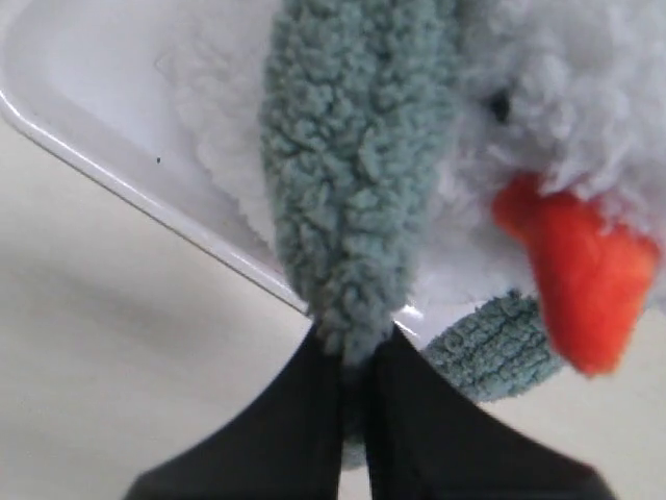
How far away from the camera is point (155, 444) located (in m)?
0.210

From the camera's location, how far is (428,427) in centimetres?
6.8

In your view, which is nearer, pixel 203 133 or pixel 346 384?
pixel 346 384

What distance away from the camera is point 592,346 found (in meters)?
0.091

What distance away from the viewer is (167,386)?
8.30 inches

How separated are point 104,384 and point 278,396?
0.492 ft

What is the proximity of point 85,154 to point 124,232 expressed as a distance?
0.107 feet

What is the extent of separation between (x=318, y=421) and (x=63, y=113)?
172 millimetres

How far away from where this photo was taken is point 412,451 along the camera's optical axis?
0.201 feet

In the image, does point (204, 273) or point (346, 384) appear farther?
point (204, 273)

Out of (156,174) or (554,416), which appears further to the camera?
(554,416)

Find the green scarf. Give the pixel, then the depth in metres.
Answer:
(355, 178), 0.097 metres

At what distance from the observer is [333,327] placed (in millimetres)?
96

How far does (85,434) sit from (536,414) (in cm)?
23.8

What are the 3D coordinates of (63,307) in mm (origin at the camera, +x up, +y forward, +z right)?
(-29, 195, -101)

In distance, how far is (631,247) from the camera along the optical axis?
0.089m

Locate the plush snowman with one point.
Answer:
[583, 94]

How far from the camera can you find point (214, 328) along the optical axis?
219 millimetres

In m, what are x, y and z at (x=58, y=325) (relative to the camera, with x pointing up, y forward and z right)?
(-0.036, 0.195, -0.103)

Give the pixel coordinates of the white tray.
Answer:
(125, 178)
